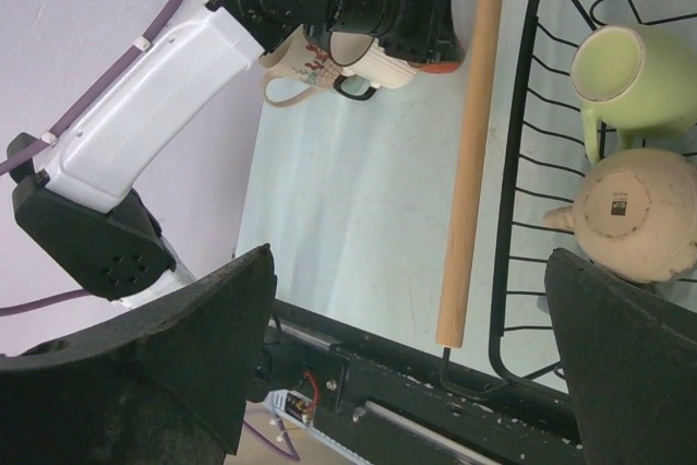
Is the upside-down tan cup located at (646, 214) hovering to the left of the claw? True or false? False.
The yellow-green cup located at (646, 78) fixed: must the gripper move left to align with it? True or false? False.
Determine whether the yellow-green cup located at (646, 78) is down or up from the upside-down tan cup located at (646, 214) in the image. Up.
